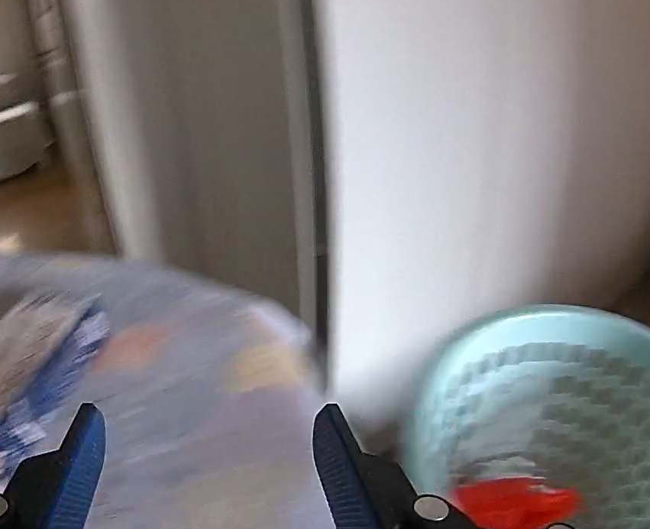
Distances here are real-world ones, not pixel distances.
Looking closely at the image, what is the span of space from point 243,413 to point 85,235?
230.6cm

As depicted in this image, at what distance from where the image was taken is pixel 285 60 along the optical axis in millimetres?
553

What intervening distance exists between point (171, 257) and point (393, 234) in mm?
687

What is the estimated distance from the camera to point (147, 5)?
875 millimetres

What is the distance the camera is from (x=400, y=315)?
2.602 ft

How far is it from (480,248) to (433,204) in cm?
19.3

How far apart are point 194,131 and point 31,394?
2.830 feet

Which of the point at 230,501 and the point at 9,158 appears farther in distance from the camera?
the point at 9,158

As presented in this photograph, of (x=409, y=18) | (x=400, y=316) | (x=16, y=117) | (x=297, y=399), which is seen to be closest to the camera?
(x=297, y=399)

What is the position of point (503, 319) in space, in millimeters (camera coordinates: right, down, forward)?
(136, 38, 334)

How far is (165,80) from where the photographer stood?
3.196ft

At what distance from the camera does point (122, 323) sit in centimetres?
29.9

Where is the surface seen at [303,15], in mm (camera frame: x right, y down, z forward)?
(-11, -294, 504)

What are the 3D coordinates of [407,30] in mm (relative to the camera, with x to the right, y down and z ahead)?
(122, -303, 562)

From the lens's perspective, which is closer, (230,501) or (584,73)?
(230,501)

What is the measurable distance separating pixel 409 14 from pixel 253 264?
0.533 meters

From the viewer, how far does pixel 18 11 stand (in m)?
3.576

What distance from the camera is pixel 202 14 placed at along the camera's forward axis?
0.738 meters

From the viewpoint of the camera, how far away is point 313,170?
60.4cm

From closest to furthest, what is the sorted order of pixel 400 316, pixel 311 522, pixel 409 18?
pixel 311 522 < pixel 409 18 < pixel 400 316

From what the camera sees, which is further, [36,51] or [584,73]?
[36,51]

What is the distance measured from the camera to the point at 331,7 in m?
0.481

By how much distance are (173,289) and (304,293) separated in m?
0.393
